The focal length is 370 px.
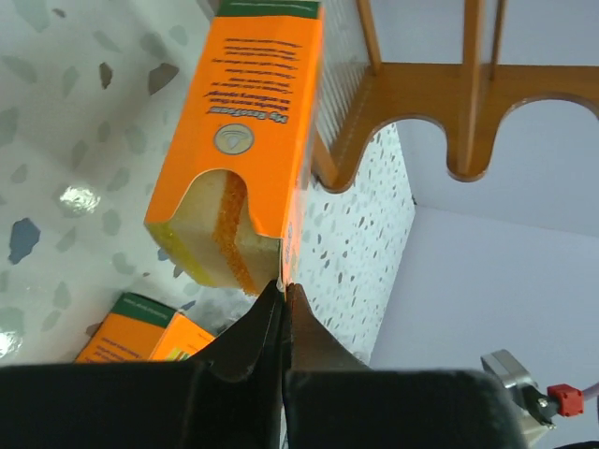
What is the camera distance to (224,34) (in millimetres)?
146

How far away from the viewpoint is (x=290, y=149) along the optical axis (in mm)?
128

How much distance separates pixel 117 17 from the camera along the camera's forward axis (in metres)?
0.19

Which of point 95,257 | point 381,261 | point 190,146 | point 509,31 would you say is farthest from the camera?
point 381,261

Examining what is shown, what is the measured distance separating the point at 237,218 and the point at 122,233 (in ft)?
0.42

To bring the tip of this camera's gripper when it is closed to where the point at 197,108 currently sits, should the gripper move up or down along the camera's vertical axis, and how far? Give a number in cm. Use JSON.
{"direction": "up", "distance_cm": 6.8}

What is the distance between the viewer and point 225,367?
0.221 feet

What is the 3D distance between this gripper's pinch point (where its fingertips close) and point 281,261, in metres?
0.03

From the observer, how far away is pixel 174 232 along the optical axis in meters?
0.12

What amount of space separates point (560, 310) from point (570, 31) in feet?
2.14

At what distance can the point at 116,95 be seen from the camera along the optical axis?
195mm

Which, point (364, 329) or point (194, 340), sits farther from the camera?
point (364, 329)

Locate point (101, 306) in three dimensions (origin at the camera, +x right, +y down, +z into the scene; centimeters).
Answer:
(-12.1, 4.7, 21.5)

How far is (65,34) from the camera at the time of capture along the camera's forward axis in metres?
0.17

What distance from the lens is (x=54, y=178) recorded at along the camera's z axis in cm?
17.7

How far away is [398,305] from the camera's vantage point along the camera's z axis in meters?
0.96

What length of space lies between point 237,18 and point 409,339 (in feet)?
2.95

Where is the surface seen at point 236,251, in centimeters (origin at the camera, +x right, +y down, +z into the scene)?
(-2.3, 0.8, 12.4)

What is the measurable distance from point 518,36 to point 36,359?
565 millimetres

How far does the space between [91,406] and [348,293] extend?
612 millimetres

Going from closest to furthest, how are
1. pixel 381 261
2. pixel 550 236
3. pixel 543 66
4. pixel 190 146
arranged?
1. pixel 190 146
2. pixel 543 66
3. pixel 381 261
4. pixel 550 236

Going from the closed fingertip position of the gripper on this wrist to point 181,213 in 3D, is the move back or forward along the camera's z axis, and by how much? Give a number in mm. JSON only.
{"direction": "back", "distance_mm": 28}

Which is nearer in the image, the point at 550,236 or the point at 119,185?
the point at 119,185

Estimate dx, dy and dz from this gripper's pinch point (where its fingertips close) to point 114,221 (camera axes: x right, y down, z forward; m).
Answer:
(-0.102, -0.028, 0.062)

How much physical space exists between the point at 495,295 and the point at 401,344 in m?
0.26

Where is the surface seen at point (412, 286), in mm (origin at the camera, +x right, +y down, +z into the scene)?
(283, 157, 965)

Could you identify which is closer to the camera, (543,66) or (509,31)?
(543,66)
